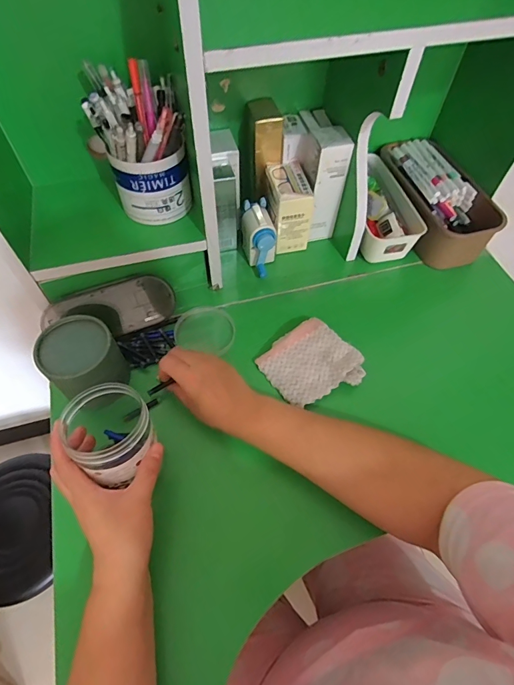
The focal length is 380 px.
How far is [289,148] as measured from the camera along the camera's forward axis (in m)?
0.563

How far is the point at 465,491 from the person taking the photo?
346mm

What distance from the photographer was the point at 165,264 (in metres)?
0.556

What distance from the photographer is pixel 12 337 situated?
89.7 centimetres

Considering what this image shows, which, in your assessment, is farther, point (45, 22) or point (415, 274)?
point (415, 274)

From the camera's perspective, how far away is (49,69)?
0.472 meters

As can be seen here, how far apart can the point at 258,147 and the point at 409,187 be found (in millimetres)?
250

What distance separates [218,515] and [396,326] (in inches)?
18.05

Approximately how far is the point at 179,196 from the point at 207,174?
0.290 ft

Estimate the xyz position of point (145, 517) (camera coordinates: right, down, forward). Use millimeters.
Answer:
(-105, 165, 357)

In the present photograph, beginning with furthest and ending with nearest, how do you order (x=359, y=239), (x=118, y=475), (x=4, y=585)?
(x=4, y=585) → (x=359, y=239) → (x=118, y=475)

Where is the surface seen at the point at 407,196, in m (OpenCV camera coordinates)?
(0.238, -0.232, 0.611)

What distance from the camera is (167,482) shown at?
465 millimetres

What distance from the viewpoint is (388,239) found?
0.569 meters

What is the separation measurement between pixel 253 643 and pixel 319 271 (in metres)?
0.534

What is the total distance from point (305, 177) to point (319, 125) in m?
0.072

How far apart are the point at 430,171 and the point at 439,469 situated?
1.606 feet

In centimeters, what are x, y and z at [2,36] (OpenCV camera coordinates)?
(-29.4, -35.3, 43.9)

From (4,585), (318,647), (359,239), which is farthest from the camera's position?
(4,585)

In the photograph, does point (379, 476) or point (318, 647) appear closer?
point (379, 476)

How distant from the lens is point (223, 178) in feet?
1.758

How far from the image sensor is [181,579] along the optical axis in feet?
1.370

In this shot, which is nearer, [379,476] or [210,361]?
[379,476]
